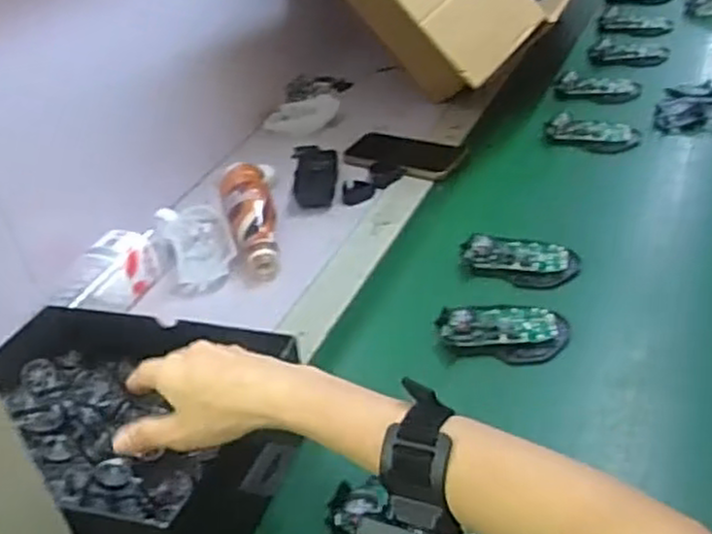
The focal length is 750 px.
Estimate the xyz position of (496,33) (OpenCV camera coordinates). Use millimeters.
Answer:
(179, -297, 960)

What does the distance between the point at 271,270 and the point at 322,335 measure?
119 millimetres

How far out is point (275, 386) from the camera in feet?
1.40

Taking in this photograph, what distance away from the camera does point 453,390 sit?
0.69m

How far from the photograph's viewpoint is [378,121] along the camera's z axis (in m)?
1.14

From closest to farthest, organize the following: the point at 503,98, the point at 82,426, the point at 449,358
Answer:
the point at 82,426, the point at 449,358, the point at 503,98

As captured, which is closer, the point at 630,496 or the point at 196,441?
the point at 630,496

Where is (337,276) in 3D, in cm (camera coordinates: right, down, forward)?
(-2.0, 1.0, 82.3)

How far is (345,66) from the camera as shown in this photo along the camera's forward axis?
1.39 m

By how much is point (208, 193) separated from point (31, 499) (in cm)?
62.8

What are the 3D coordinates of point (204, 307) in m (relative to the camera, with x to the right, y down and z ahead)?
(-0.163, 0.043, 0.811)

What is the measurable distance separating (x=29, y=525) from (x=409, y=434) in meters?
0.22

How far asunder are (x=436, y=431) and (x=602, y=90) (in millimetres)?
952

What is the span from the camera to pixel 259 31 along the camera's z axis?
1.16 metres

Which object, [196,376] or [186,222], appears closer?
[196,376]

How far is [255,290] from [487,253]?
0.831 ft

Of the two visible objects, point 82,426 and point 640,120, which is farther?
point 640,120

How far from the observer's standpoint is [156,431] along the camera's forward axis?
47.5 centimetres

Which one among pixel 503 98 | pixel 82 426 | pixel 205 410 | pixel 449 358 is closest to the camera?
pixel 205 410

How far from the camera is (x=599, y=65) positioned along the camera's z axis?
4.330 ft

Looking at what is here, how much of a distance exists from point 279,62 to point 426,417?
950 mm

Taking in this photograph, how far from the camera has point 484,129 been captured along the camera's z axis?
1.11 m

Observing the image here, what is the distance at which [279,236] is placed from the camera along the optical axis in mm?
903
